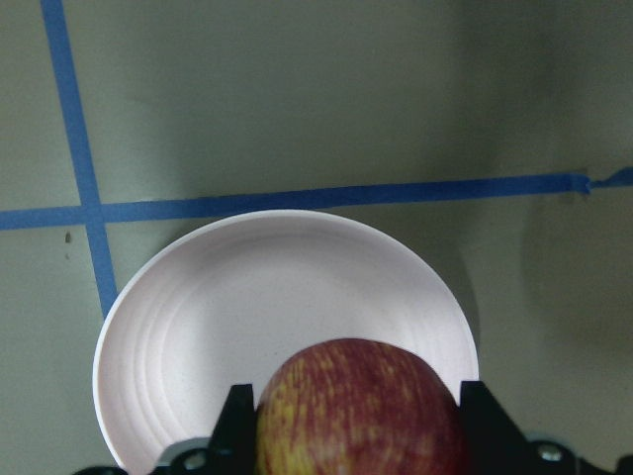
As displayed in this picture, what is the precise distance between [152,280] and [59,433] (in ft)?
0.419

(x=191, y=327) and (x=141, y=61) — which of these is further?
(x=191, y=327)

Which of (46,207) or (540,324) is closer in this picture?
(46,207)

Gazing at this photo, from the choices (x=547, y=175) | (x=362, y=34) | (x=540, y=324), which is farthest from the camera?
(x=540, y=324)

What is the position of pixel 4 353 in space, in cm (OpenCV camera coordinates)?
(-17.8, 6.6, 25.6)

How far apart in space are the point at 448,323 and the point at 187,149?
15.9 cm

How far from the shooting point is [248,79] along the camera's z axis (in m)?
0.222

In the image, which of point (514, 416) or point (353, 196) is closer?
point (353, 196)

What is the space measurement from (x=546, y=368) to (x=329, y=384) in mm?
195

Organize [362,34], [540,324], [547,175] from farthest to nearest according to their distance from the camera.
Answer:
[540,324]
[547,175]
[362,34]

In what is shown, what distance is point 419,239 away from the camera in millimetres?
245

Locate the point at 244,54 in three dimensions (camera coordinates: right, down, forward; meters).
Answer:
(-0.036, -0.087, 0.218)

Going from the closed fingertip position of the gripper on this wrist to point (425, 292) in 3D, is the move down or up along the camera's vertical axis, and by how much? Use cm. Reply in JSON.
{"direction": "up", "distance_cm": 3.0}

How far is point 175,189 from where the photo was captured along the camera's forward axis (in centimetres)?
23.5

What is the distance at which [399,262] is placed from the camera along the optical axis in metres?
0.227

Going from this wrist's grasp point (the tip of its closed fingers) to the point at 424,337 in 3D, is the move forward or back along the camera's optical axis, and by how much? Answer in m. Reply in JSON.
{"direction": "forward", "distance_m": 0.088}

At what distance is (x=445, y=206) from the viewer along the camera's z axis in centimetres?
24.0

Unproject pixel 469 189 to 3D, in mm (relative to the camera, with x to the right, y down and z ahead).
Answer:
(77, -25, 238)

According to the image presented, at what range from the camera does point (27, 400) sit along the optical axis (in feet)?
0.867

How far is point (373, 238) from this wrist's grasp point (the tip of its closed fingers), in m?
0.084

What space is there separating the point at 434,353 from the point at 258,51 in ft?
0.590

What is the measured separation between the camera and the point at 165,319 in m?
0.244

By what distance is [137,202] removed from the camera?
0.774ft

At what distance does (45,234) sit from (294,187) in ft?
0.433

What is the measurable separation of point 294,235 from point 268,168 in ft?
0.120

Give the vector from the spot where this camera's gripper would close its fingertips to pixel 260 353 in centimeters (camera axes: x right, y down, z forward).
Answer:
(-4.5, 0.7, 9.5)

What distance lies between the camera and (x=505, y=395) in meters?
0.272
